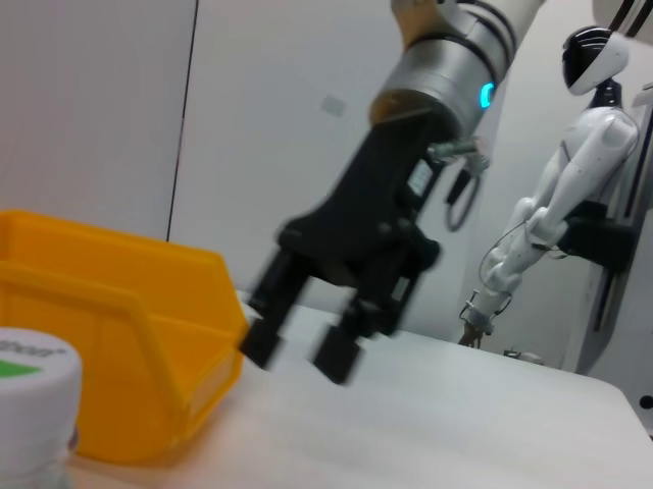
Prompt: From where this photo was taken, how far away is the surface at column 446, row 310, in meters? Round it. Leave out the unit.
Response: 0.80

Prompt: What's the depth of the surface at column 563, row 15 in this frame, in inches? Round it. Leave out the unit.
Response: 93

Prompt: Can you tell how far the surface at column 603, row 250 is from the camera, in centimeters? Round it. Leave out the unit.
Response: 186

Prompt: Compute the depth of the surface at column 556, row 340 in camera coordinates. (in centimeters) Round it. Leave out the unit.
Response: 239

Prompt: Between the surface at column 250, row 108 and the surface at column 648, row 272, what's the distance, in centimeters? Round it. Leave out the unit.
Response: 150

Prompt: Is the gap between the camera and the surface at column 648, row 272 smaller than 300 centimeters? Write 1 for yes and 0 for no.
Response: 1

